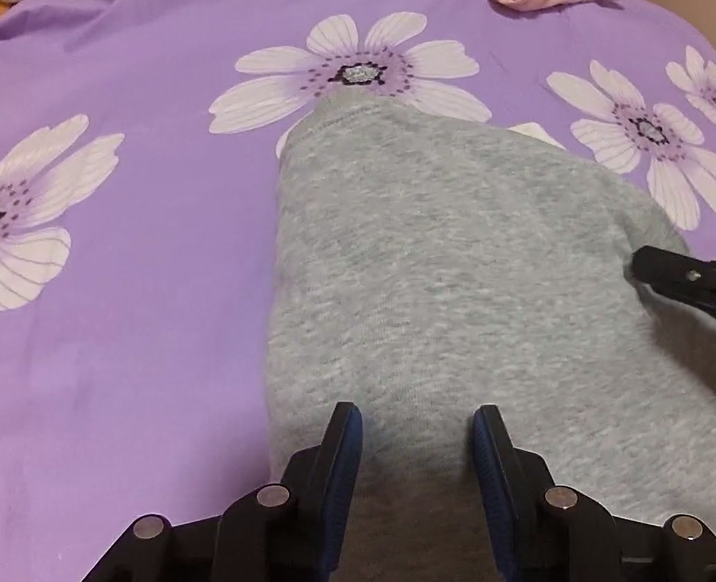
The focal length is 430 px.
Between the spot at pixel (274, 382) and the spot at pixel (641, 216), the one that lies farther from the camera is the spot at pixel (641, 216).
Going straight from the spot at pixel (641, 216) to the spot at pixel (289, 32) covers 37.6 cm.
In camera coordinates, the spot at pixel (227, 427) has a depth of 15.8 cm.
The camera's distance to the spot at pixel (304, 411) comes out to 12.5 cm.
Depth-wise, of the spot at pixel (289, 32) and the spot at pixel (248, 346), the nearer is the spot at pixel (248, 346).
